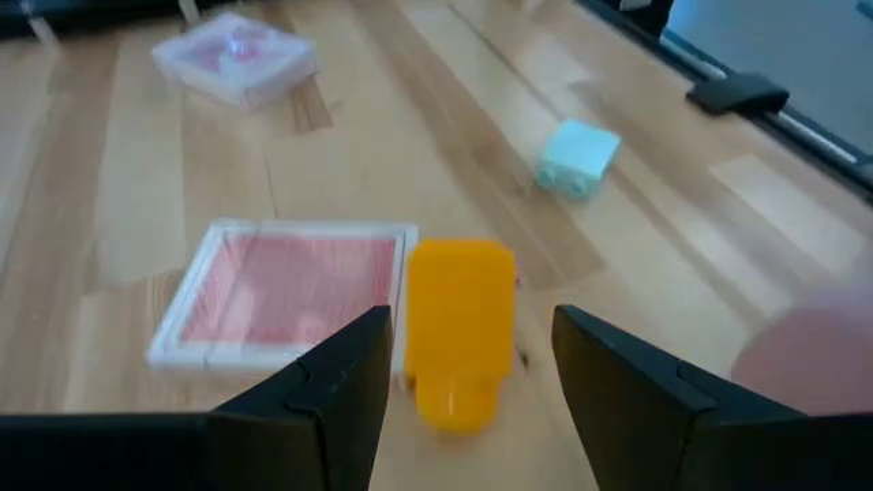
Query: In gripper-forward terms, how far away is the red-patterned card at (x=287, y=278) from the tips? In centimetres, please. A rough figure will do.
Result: roughly 6 centimetres
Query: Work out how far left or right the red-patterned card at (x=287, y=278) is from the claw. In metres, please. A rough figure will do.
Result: left: 0.07 metres
